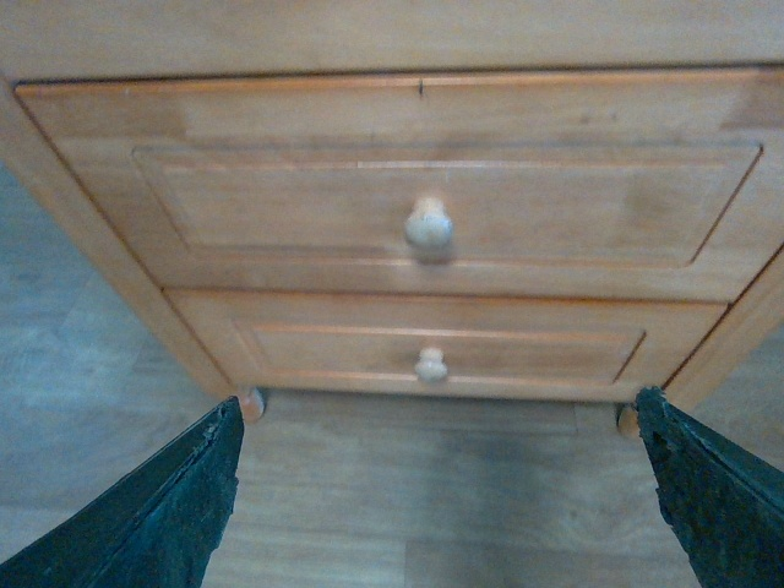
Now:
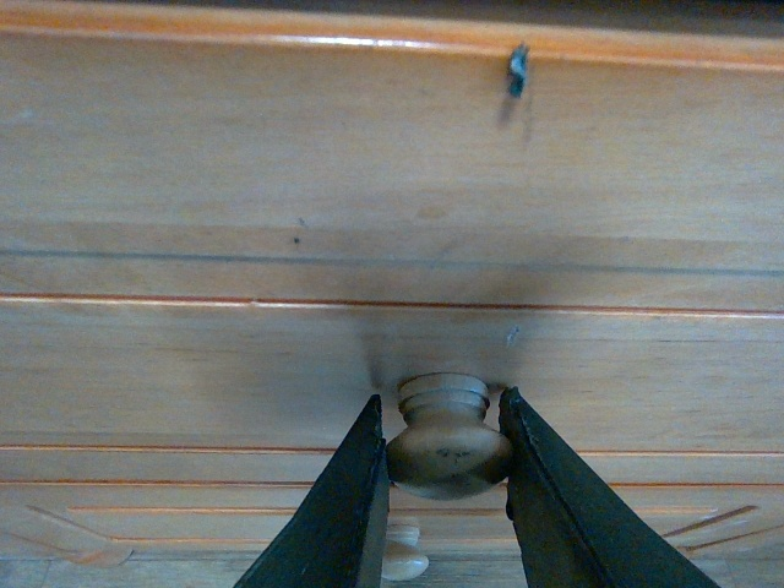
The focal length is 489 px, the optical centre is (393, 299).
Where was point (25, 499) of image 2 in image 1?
[234, 308]
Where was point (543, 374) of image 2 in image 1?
[457, 200]
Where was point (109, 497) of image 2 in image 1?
[274, 307]
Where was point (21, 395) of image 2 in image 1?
[266, 216]
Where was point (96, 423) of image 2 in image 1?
[286, 236]
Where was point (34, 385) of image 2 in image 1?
[273, 209]
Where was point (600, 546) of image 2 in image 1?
on the gripper
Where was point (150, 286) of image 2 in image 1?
[322, 160]
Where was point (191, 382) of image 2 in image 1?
[327, 207]
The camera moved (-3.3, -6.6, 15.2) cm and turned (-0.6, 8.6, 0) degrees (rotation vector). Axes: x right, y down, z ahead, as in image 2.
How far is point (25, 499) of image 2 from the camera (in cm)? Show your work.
In image 1: (234, 308)
Lens distortion: small
With the camera's turn undone = (234, 308) rotated by (0.6, -8.6, 0) degrees = (148, 303)
Disparity in y = 303 - 499 = -196 px
Pixels from centre = 303 - 299 = 4 px
Depth = (focal length * move down - pixels from centre * move ahead) / disparity = (489 * (-6.6) - 4 * 15.2) / (-196) = (-3227.4 - 60.8) / (-196) = -3288.2 / (-196) = 16.8 cm
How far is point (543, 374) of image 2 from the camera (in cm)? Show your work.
In image 1: (457, 200)
Lens distortion: small
With the camera's turn undone = (457, 200) rotated by (0.6, -8.6, 0) degrees = (383, 195)
Disparity in y = 195 - 374 = -179 px
Pixels from centre = 195 - 299 = -104 px
Depth = (focal length * move down - pixels from centre * move ahead) / disparity = (489 * (-6.6) - (-104) * 15.2) / (-179) = (-3227.4 - (-1580.8)) / (-179) = -1646.6 / (-179) = 9.2 cm
